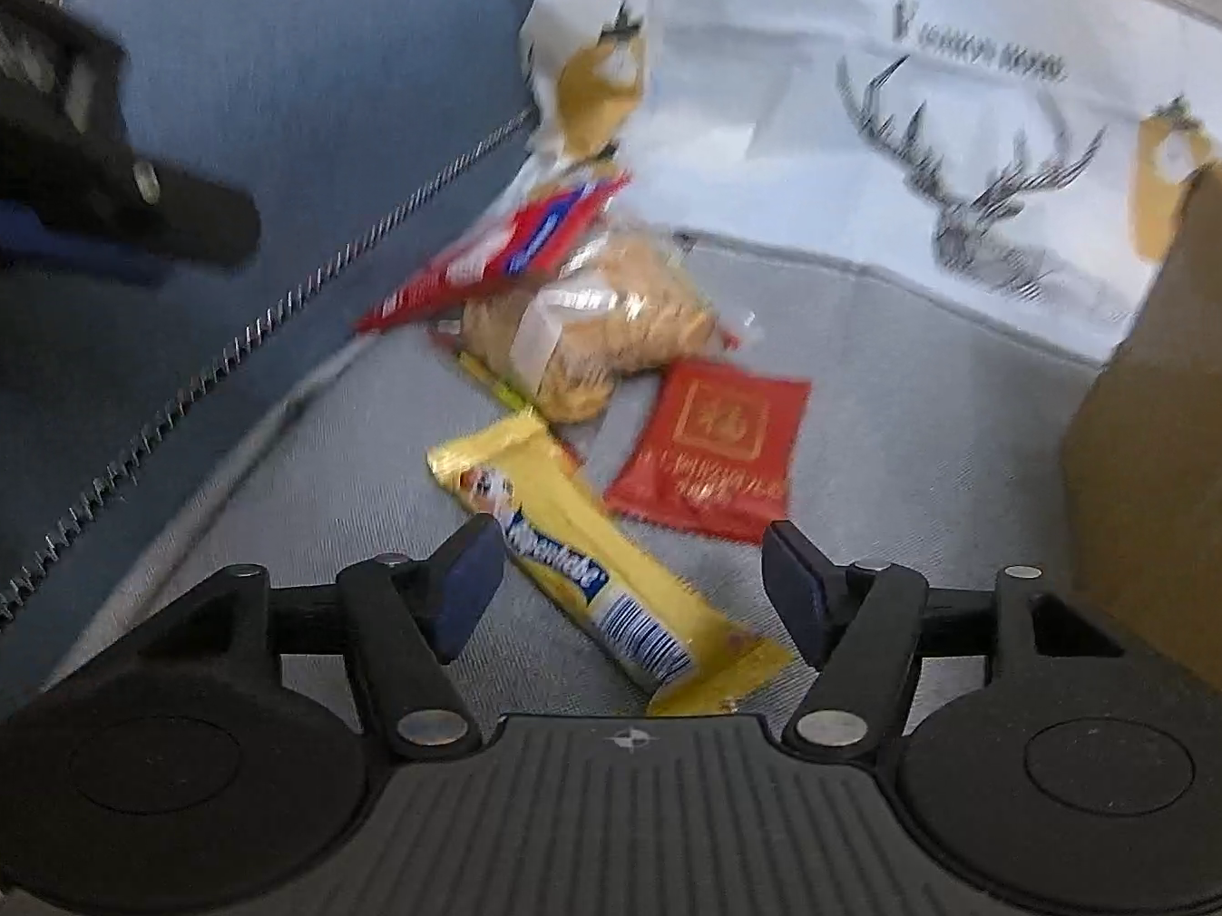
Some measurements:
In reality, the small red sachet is 5.0 centimetres wide.
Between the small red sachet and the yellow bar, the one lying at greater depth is the small red sachet.
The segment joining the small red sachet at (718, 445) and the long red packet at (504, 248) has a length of 10.0 centimetres.
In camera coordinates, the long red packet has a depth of 23.2 centimetres.
